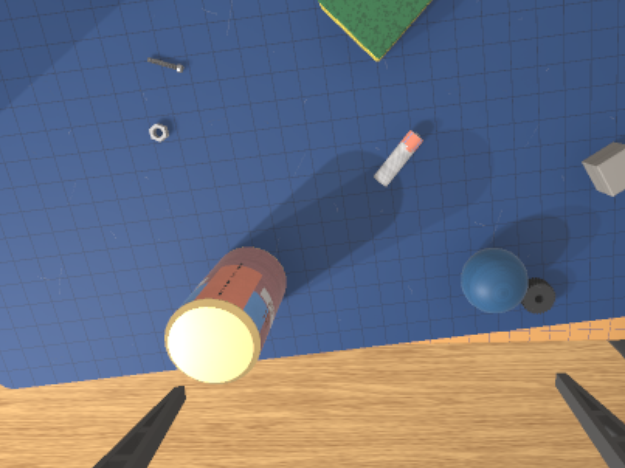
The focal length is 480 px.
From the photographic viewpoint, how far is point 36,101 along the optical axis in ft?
1.409

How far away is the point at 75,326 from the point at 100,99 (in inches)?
8.47

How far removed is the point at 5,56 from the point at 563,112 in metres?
0.461

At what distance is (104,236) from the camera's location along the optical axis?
1.502ft

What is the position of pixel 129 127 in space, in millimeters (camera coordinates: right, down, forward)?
(-151, -90, 427)

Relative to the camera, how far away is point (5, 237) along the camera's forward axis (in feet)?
1.536

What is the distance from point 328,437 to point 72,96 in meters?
1.248

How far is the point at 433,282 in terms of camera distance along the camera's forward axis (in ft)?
1.432

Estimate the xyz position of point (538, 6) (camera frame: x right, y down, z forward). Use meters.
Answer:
(0.181, -0.181, 0.362)

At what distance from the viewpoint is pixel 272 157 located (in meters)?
0.420

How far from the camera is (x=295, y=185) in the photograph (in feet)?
1.394

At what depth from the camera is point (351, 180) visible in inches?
16.47

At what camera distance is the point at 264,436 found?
4.709ft
